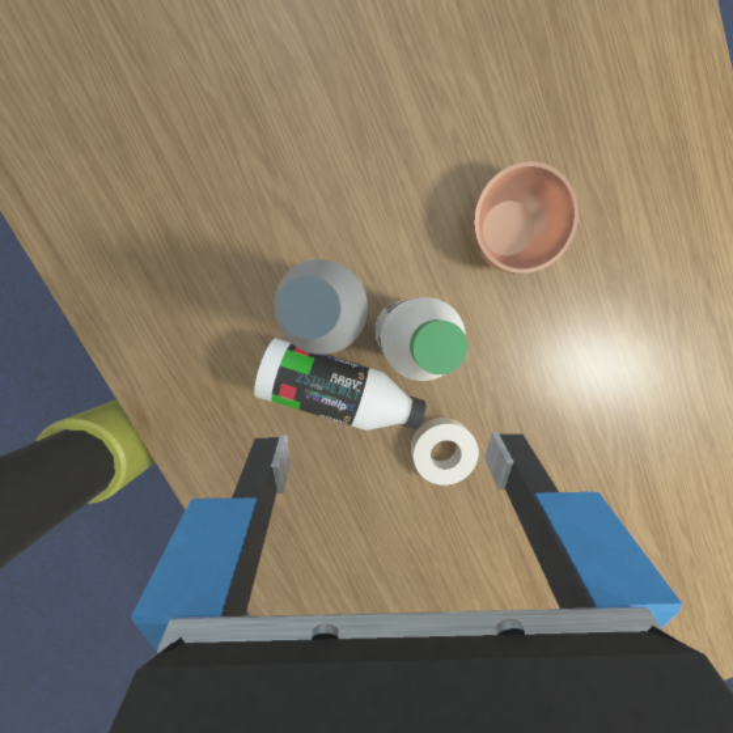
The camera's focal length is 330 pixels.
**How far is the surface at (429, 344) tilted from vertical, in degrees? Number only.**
90

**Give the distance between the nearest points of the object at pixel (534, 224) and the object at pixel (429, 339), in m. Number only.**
0.063

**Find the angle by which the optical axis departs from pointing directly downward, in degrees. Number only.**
10

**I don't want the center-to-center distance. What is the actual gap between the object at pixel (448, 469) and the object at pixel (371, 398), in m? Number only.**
0.015

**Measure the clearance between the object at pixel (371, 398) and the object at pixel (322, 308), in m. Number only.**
0.012

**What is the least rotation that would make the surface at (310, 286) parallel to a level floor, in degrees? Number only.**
0

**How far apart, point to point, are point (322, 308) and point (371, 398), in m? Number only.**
0.138

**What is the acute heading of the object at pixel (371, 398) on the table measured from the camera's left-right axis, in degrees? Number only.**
18

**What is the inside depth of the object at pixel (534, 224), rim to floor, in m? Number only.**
0.034

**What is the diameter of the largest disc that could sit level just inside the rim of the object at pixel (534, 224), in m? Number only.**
0.081

